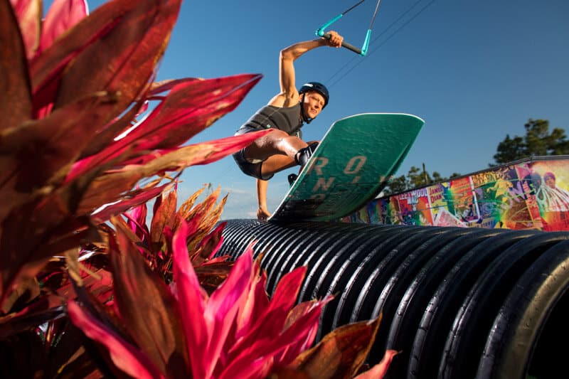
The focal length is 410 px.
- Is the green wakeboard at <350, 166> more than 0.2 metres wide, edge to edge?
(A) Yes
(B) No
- A
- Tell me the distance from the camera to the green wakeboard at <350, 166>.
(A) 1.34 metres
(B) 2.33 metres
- B
